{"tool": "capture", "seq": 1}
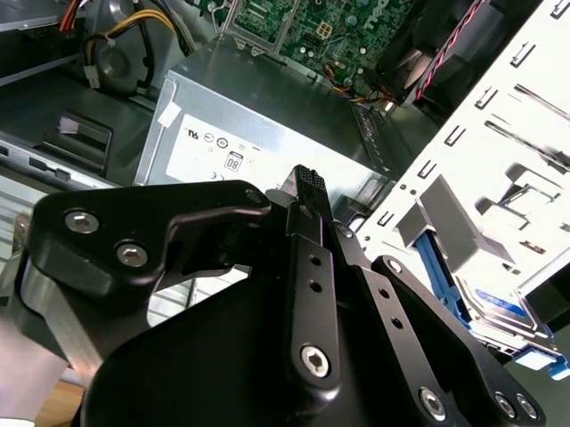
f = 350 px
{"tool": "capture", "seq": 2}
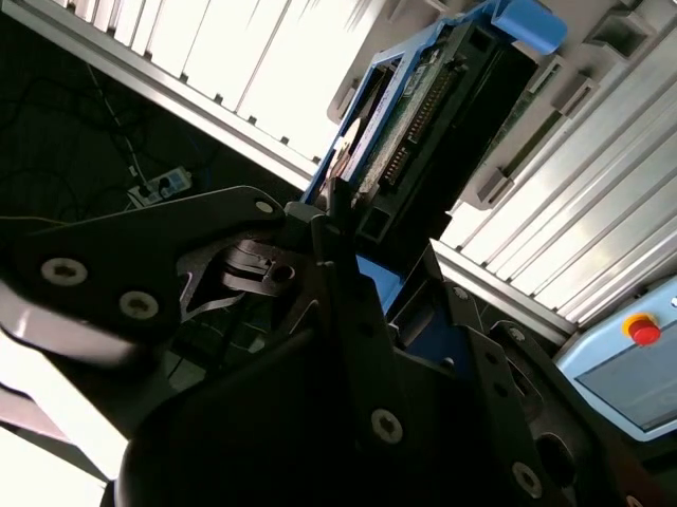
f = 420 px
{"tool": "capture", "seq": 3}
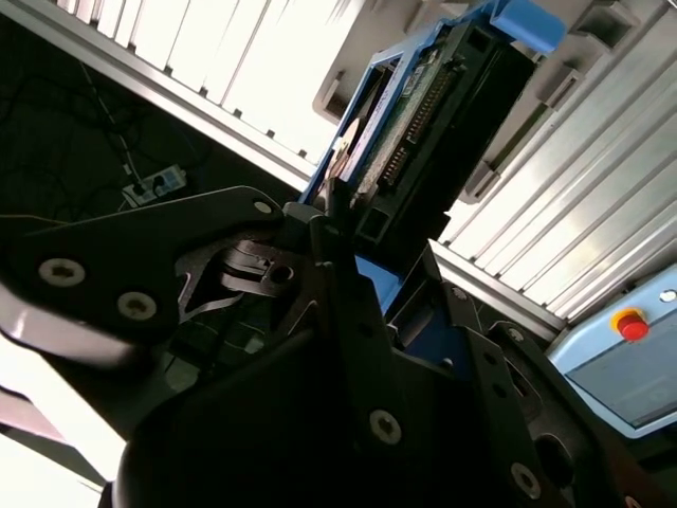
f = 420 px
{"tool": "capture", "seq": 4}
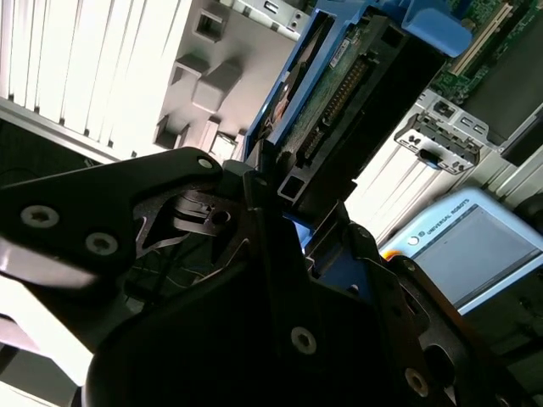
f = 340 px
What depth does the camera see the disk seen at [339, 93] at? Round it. 12 cm
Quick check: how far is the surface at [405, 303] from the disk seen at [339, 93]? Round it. 8 cm
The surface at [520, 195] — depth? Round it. 53 cm
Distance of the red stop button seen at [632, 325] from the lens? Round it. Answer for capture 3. 47 cm
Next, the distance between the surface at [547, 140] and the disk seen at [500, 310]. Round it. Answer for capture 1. 18 cm
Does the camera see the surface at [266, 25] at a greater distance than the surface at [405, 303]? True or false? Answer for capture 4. true
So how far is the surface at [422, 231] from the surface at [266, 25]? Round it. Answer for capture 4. 38 cm
